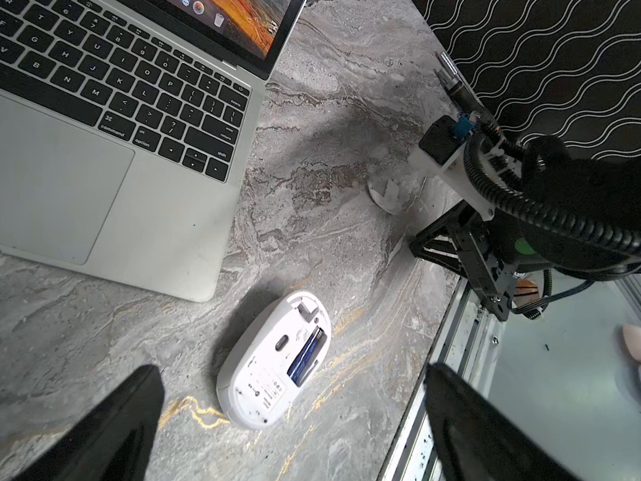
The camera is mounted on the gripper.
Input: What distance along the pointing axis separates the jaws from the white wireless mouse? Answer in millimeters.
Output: 85
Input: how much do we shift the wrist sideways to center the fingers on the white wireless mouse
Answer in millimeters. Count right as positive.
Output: -16
